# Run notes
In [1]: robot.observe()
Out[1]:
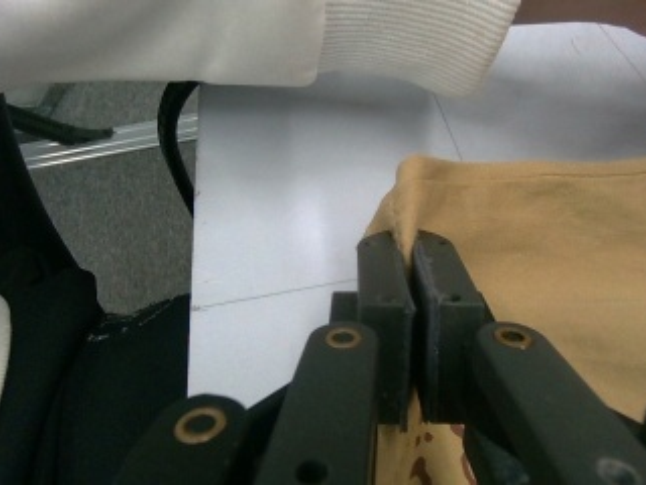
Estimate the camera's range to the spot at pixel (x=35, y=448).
8.2in
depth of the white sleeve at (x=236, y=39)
5.8in
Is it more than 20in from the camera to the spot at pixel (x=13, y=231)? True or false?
False
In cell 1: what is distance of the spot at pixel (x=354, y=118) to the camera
7.6in
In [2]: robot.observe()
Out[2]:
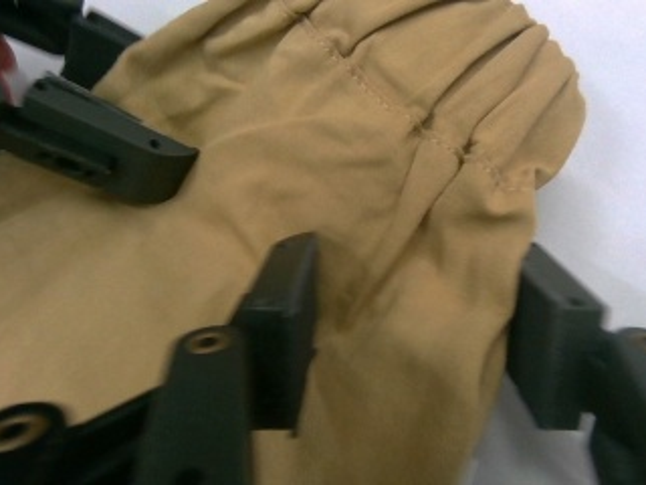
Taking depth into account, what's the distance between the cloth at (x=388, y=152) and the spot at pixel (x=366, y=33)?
1.1in
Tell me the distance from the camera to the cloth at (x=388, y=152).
3.7in
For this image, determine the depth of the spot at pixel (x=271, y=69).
4.3in
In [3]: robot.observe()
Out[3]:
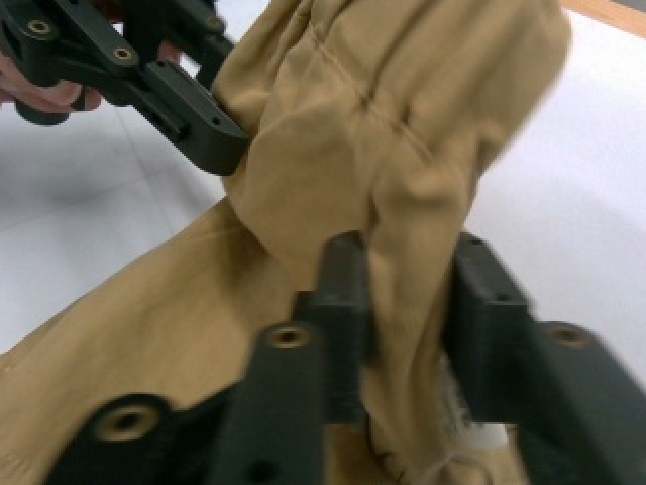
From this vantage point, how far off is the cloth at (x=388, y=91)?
3.5in
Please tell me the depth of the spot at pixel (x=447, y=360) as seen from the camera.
3.4in
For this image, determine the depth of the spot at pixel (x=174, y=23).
7.6in
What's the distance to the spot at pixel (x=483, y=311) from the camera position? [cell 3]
2.8in
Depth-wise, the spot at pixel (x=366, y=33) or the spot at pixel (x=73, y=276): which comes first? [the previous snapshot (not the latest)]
The spot at pixel (x=366, y=33)
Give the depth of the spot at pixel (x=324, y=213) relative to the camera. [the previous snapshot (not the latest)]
4.0in
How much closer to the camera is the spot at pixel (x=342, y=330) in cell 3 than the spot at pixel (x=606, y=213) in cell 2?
1.5in
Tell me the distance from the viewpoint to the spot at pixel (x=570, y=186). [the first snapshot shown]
5.7in
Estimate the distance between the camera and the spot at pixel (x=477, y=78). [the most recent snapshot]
3.3in
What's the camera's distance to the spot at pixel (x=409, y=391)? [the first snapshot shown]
3.1in
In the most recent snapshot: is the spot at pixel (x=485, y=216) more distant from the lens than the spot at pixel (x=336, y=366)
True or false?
True
